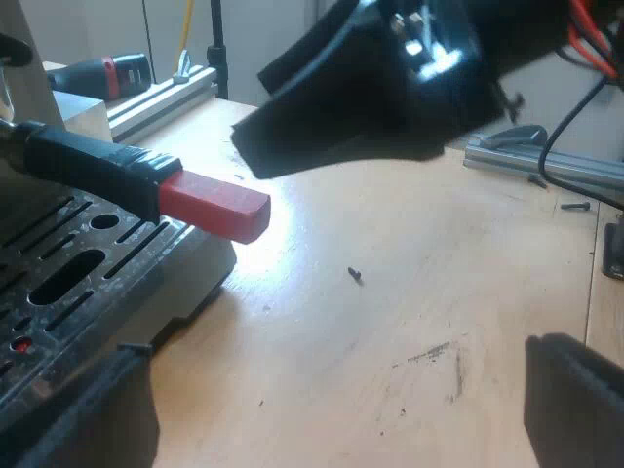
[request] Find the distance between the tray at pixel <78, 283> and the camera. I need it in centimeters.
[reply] About 35.7 centimeters.
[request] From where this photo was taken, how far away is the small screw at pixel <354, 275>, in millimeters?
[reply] About 461 millimeters.
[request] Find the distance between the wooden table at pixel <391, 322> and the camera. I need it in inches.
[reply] About 16.5 inches.
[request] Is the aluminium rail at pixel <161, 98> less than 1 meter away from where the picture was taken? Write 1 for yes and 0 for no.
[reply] 1
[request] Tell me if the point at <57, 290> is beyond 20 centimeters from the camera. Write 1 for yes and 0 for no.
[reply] 1
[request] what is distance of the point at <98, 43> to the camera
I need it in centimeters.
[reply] About 130.6 centimeters.
